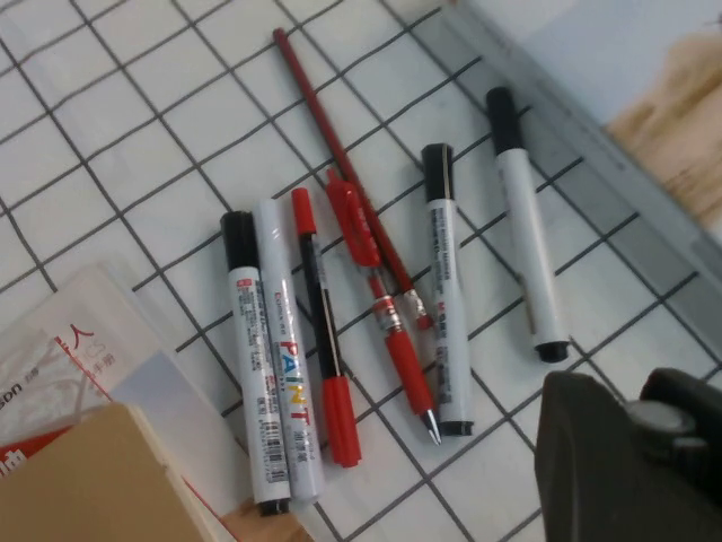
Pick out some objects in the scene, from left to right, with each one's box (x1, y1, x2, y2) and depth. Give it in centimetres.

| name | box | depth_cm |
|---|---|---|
| brown cardboard box | [0, 403, 214, 542] | 28.4 |
| white booklet | [0, 265, 252, 518] | 33.3 |
| white paint marker | [221, 212, 290, 515] | 29.8 |
| white marker | [254, 200, 324, 501] | 30.1 |
| red and black marker | [292, 189, 361, 467] | 31.2 |
| red pen | [326, 168, 441, 445] | 34.5 |
| white marker | [422, 143, 474, 436] | 31.2 |
| white marker | [486, 87, 569, 362] | 31.4 |

